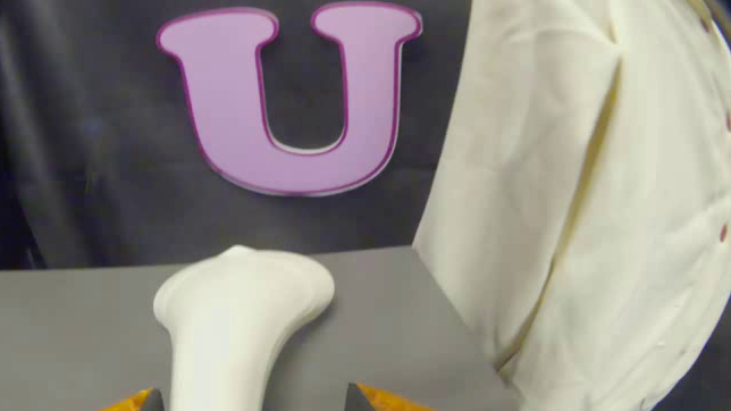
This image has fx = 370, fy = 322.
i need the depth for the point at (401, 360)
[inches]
8.7 inches
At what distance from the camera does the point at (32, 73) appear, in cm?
34.5 centimetres
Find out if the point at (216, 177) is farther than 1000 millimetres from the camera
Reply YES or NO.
NO
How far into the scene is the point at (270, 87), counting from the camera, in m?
0.480 metres
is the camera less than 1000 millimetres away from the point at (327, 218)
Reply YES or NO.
YES
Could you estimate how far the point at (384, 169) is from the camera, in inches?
22.9 inches
